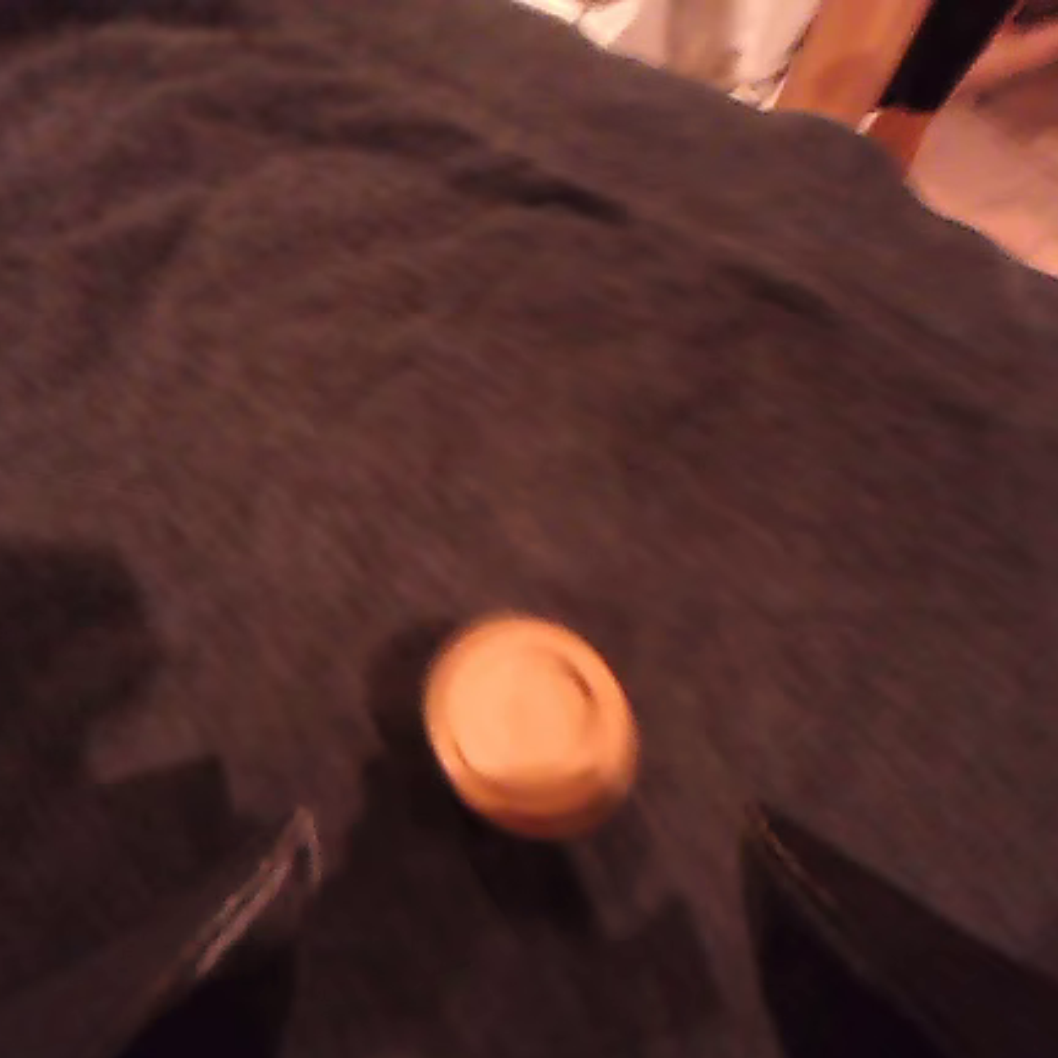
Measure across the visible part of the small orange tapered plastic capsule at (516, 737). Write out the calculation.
True size ~ 3.0 cm
Endpoints: (451, 784), (611, 670)
Size in the image = sqrt((611 - 451)**2 + (784 - 670)**2) = 196 px
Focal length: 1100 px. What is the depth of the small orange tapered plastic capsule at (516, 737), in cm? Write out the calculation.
Distance = focal length * true size / size in the image = 1100 * 3.0 / 196 = 16.8 cm
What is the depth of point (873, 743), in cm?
20.5
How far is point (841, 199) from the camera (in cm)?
28.7
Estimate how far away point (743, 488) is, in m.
0.236
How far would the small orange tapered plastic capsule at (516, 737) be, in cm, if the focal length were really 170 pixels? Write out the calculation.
Distance = focal length * true size / size in the image = 170 * 3.0 / 196 = 2.6 cm
